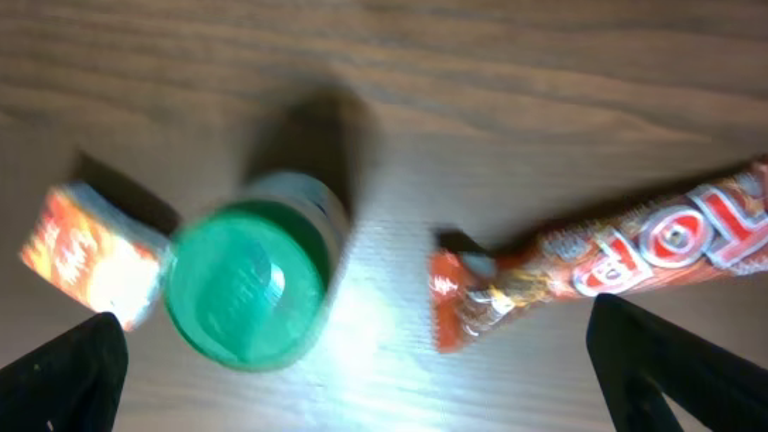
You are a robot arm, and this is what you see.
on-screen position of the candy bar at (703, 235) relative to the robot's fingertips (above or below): above
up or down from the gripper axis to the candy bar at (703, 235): down
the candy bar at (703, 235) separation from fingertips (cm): 20.0
